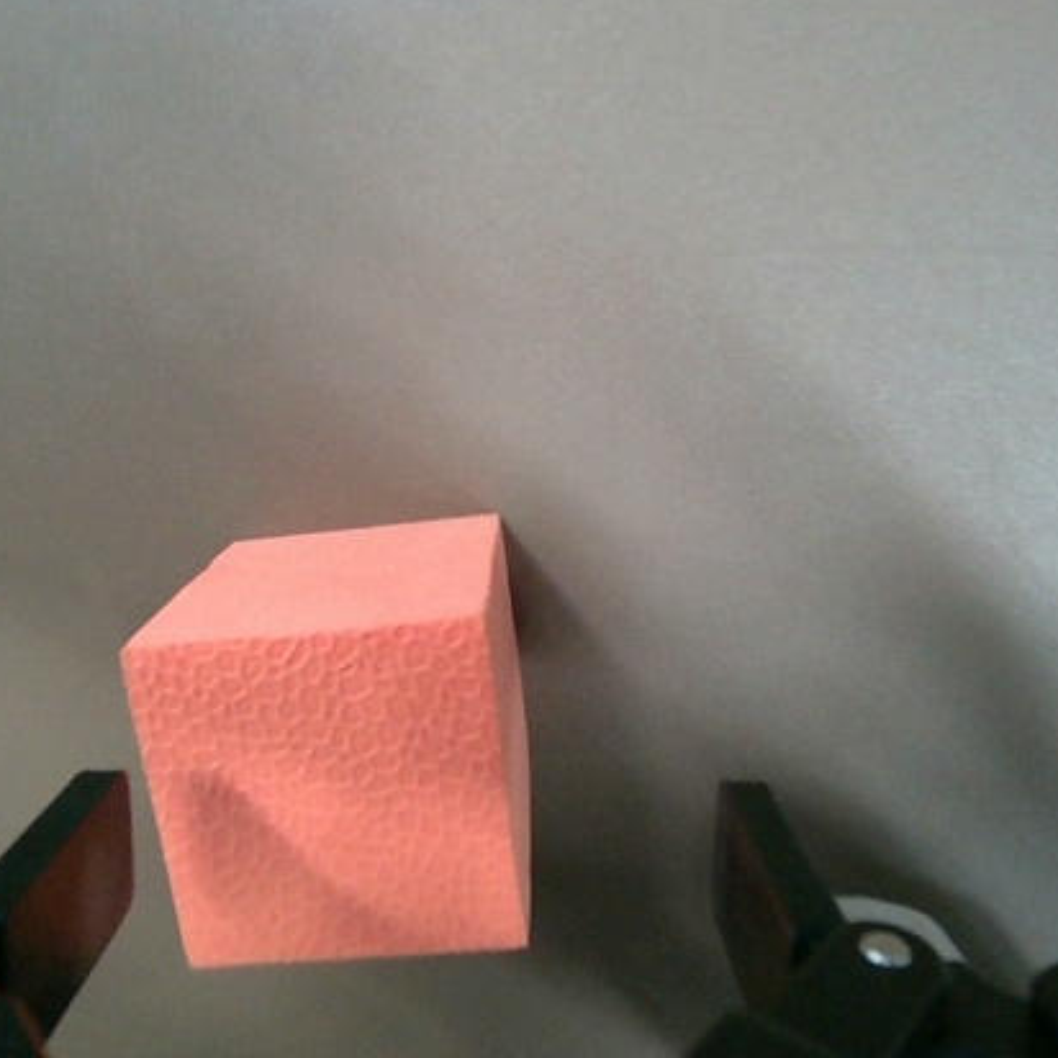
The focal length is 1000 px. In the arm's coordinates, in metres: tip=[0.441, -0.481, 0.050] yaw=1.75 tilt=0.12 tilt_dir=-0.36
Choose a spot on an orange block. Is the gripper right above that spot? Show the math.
Orange block: pixel (322, 692)
Going straight down, the gripper lands at: (425, 828)
Error right in the picture ≈ -0.014 m
Error up in the picture ≈ 0.027 m
Picture right, in the arm's axes = (cos(yaw), sin(yaw)) = (cos(1.75), sin(1.75)) = (-0.178, 0.984)
Picture up, in the arm's axes = (-sin(yaw), cos(yaw)) = (-0.984, -0.178)
Move = error right * picture right + error up * picture up = -0.014 * (-0.178, 0.984) + 0.027 * (-0.984, -0.178) = (-0.024, -0.019) m
Goal = tip + move = (0.441, -0.481) + (-0.024, -0.019) = (0.417, -0.500) m
Distance to move = sqrt((-0.024)^2 + (-0.019)^2) = 0.031 m
Lined up (within 0.02 m)? 0.031 >= 0.02, so no
